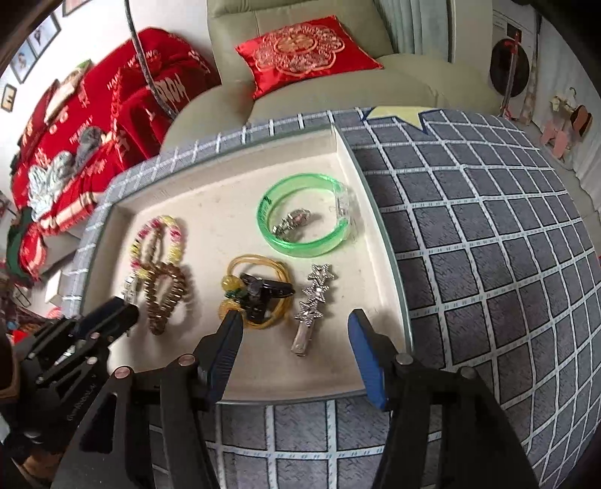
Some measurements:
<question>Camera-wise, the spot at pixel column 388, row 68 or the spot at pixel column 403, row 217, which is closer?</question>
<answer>The spot at pixel column 403, row 217</answer>
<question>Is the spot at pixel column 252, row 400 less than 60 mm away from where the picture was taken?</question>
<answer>No</answer>
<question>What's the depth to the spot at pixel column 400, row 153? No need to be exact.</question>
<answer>About 203 mm</answer>
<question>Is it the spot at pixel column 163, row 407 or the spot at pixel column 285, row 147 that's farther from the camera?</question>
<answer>The spot at pixel column 285, row 147</answer>
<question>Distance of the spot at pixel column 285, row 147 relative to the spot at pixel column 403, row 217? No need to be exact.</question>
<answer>About 128 mm</answer>
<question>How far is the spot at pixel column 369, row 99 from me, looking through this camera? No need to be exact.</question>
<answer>About 427 mm</answer>
